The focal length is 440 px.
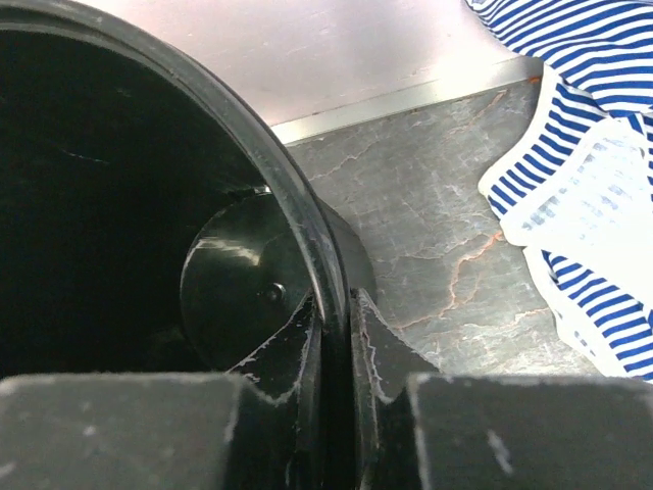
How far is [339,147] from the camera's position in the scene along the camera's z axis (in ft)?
1.323

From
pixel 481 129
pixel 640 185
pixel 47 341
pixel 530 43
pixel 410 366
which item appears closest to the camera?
pixel 410 366

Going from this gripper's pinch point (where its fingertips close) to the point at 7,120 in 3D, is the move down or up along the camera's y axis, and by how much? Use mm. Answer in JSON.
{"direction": "up", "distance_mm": 62}

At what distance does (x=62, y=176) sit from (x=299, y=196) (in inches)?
5.23

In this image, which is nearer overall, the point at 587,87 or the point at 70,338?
the point at 70,338

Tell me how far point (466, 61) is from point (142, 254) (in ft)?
0.961

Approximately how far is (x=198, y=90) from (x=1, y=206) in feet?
0.415

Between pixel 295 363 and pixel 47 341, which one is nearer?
pixel 295 363

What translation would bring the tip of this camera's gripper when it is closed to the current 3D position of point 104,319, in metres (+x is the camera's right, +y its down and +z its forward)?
(-0.112, 0.019, 0.068)

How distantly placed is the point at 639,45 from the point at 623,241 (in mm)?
126

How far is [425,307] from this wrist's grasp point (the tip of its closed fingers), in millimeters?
229

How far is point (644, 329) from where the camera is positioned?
295 mm

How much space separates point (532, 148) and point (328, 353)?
29.8 cm

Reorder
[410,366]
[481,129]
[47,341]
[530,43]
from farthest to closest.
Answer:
[481,129], [530,43], [47,341], [410,366]

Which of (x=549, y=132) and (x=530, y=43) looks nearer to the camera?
(x=530, y=43)

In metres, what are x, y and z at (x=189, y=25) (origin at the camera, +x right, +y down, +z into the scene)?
(-0.089, -0.143, 0.290)

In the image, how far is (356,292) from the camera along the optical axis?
0.439 feet

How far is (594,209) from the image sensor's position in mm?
300

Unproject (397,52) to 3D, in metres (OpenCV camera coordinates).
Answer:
(0.056, -0.151, 0.343)

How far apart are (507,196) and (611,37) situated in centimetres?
12.2

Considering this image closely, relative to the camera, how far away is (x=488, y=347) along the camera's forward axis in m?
0.343

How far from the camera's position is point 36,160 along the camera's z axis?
0.586 feet

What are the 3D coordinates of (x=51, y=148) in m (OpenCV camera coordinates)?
(-0.109, -0.038, 0.178)

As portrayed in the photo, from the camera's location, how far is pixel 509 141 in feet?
1.163

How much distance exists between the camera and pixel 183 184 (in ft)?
0.704

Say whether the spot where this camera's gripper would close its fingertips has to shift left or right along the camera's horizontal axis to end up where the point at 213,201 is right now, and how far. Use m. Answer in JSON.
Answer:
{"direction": "left", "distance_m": 0.063}

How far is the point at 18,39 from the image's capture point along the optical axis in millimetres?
128
